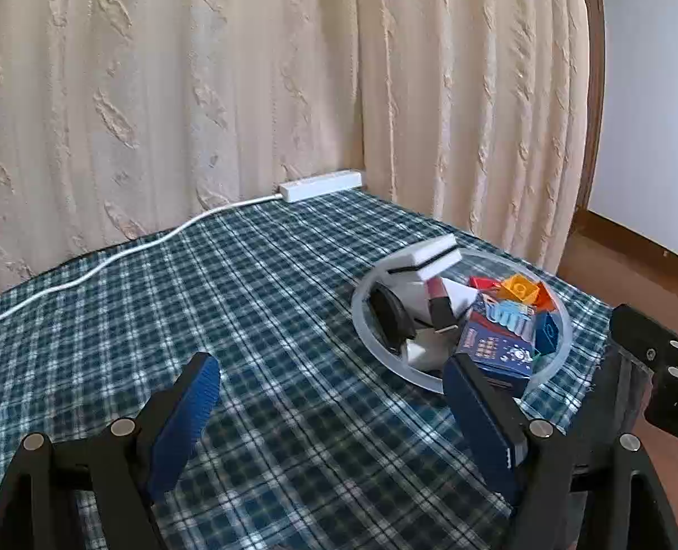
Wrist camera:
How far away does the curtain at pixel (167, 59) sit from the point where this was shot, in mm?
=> Roughly 408 millimeters.
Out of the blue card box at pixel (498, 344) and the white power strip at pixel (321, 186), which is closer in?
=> It's the blue card box.
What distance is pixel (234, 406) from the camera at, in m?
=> 0.268 meters or so.
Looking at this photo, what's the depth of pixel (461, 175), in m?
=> I'd estimate 0.852 meters.
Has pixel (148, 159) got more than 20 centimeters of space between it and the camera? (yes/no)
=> Yes.
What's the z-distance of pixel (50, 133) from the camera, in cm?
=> The depth is 34.8 centimeters.
